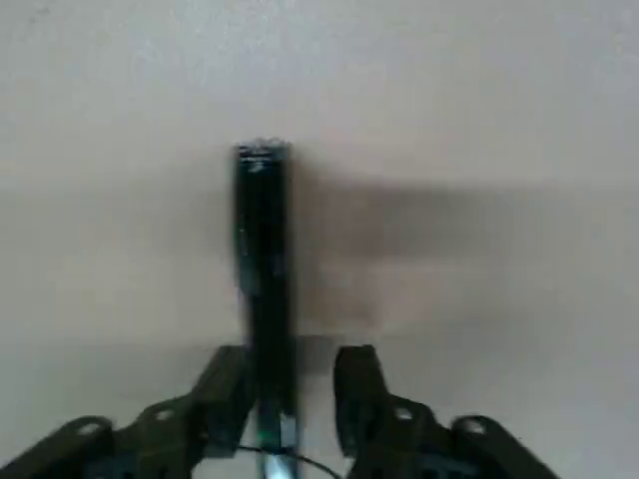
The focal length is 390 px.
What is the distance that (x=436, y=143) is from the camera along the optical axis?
0.500 ft

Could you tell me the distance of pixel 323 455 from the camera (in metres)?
0.201

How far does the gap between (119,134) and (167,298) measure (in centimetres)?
7.3

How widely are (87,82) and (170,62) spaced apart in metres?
0.034

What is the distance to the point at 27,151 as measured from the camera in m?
0.156

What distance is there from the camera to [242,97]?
148 millimetres

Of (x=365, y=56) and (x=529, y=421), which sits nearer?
(x=365, y=56)

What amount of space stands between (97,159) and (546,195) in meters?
0.184

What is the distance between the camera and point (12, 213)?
0.164 metres

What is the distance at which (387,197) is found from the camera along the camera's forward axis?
0.522 feet

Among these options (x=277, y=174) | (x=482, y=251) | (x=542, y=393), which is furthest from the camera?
(x=542, y=393)

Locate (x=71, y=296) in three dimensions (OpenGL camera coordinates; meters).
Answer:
(-0.115, -0.024, -0.176)

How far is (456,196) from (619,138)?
6.6 cm

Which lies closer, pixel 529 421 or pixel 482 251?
pixel 482 251

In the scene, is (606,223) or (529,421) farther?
(529,421)

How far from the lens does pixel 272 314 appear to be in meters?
0.154

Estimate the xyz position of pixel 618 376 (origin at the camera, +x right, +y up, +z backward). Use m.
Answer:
(0.141, -0.064, -0.183)

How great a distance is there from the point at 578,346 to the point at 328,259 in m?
0.124

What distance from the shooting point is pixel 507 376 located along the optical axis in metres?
0.184

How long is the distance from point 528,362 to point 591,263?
0.054m

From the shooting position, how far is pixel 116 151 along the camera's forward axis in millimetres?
155

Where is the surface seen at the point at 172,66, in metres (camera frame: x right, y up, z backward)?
(-0.057, 0.067, -0.145)

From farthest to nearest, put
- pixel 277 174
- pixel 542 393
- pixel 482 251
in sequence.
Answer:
pixel 542 393, pixel 482 251, pixel 277 174
